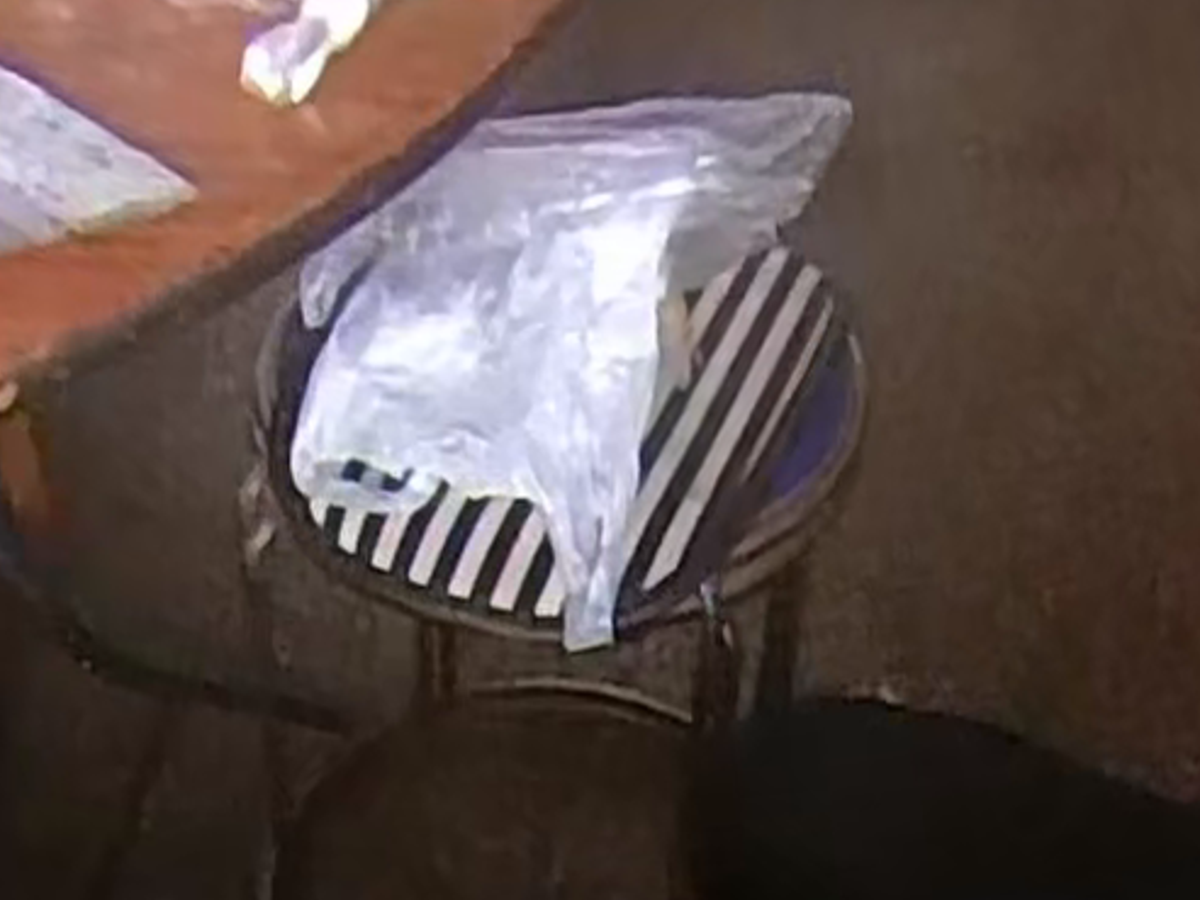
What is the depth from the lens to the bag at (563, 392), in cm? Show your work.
Opposite edges: (821, 91), (565, 648)
True size across the view ~ 28.4 cm
Size in pixels = sqrt((821 - 565)**2 + (648 - 91)**2) = 613 px
Focal length ~ 1870 px
Depth = focal length * true size / size in pixels = 1870 * 28.4 / 613 = 86.6 cm
